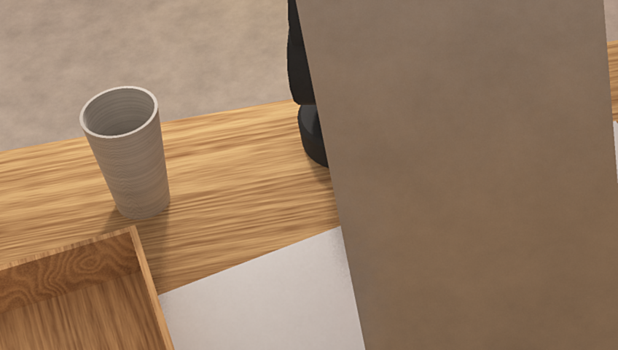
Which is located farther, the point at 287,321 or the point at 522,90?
the point at 287,321

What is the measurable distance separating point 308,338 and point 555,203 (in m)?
0.339

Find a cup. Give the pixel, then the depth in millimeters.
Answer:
[129,149], 1940 millimeters

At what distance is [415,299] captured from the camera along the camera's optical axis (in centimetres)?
167.2

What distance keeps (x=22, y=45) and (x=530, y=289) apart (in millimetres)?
2293

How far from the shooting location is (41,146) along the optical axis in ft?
6.945

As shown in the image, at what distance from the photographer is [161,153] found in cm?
197.8

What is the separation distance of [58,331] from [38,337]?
0.019 m

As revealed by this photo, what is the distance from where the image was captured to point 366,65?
1513 mm

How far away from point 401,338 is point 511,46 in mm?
309

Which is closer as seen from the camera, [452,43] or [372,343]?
[452,43]

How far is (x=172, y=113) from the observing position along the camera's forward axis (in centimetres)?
361.1

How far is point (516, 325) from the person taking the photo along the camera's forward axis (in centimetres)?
169.1

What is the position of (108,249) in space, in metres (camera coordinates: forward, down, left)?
(1.925, 0.068, 0.184)

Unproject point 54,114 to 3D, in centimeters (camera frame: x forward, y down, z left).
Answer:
(366.0, -10.6, 44.4)

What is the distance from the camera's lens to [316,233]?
1958 millimetres

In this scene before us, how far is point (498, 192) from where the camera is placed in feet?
5.231

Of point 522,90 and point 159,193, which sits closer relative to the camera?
point 522,90
